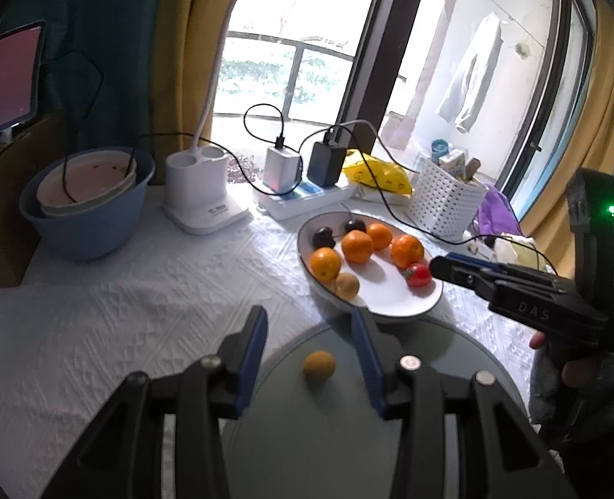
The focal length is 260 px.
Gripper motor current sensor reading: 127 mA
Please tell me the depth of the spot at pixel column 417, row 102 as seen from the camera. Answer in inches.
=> I'd say 70.8 inches.
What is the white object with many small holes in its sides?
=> It is a perforated basket holding various small items.
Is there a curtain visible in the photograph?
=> Yes, curtains are visible near the window.
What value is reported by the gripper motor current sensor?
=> The gripper motor current sensor reports 127 mA.
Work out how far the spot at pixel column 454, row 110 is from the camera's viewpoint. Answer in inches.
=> I'd estimate 52.0 inches.
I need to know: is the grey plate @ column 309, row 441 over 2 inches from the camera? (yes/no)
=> Yes.
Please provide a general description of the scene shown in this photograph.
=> The photograph shows a table beside a window, covered with a pale textured cloth and holding a dish of assorted round, fruit-like items, a blue basin, a white perforated basket and several charging devices with black cables. Black gripper fingers extend into the foreground around a small brownish-yellow round item on a grey circular surface. Another black mechanical arm is visible at the right, with part of a person's hand nearby.
